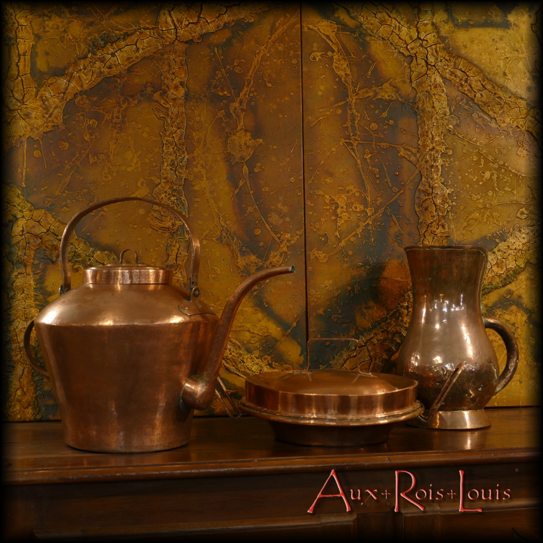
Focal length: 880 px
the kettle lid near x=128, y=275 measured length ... 0.15 m
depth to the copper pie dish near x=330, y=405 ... 1.44 m
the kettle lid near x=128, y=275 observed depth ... 1.49 m
